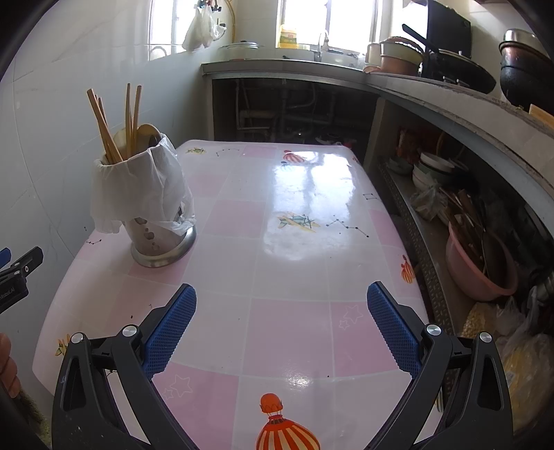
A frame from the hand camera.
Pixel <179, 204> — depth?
approx. 0.250 meters
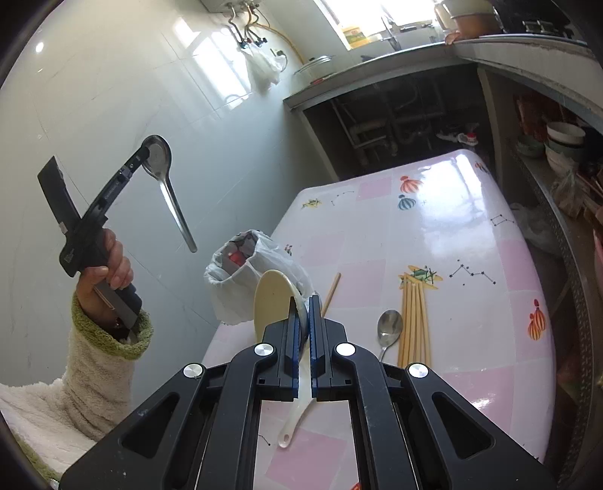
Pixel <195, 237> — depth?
approx. 0.729 meters
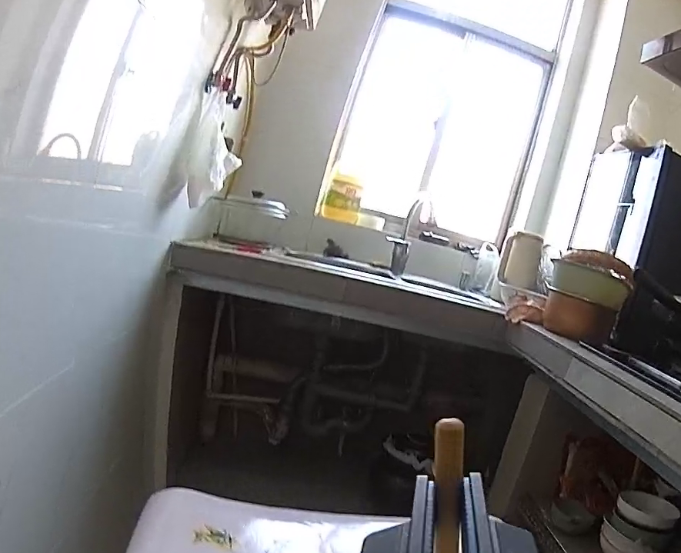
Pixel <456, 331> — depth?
approx. 1.256 meters
